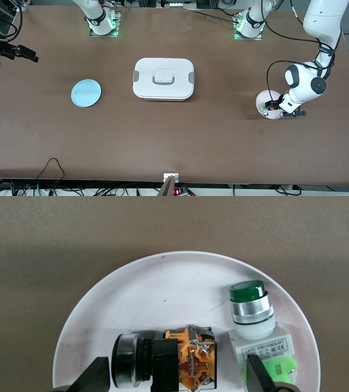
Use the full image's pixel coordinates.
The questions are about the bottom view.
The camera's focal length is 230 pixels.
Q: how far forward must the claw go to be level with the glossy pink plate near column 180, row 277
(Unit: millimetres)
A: 6 mm
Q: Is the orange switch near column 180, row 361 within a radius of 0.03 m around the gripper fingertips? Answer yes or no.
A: yes
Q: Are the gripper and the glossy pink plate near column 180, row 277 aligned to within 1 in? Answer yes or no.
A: no
